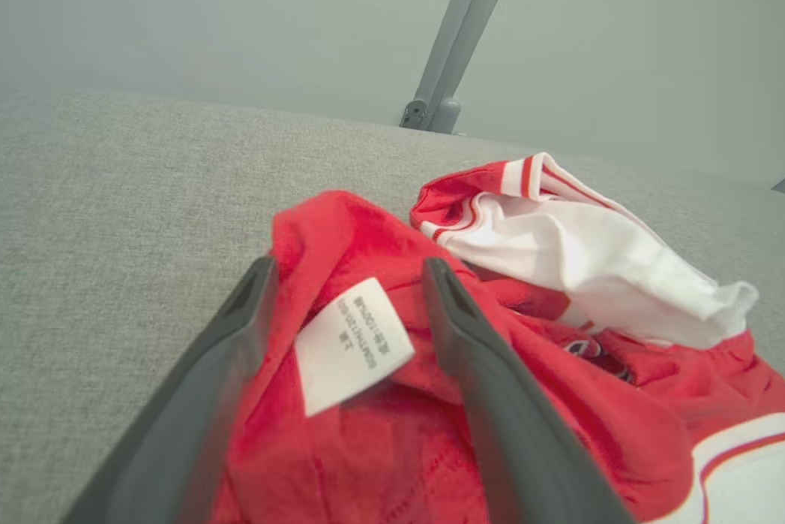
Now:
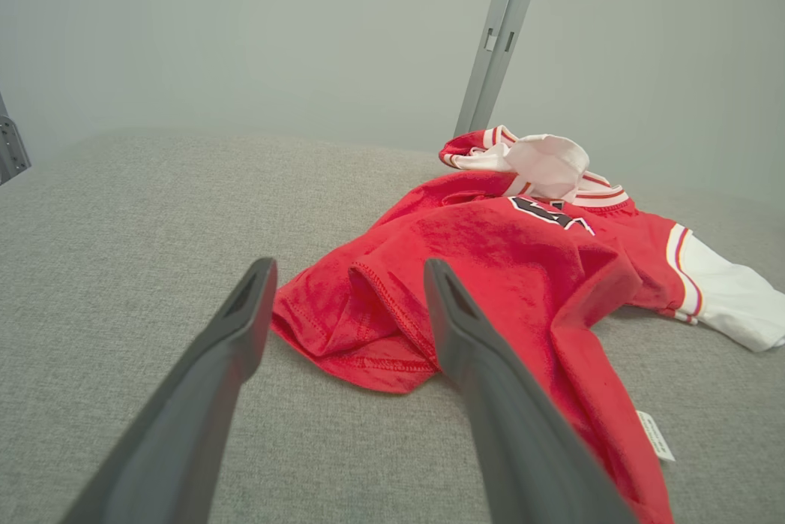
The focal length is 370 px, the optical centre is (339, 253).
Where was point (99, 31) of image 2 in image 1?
out of view
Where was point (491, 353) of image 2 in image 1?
on the gripper
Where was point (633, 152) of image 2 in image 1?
[645, 93]
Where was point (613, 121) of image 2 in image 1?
[635, 51]
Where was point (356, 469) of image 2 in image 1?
out of view
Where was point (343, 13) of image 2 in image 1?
out of view
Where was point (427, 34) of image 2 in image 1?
out of view
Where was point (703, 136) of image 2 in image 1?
[728, 77]
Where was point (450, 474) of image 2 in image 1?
out of view
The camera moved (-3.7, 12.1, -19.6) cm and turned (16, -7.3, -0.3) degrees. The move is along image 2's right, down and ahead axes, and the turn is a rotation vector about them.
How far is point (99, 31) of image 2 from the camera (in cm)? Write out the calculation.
In image 1: out of view, so can't triangulate
Depth by eye ≈ 60.4 cm
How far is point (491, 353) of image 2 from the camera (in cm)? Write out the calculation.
In image 1: it moves with the camera, so can't triangulate
Depth by eye ≈ 7.6 cm
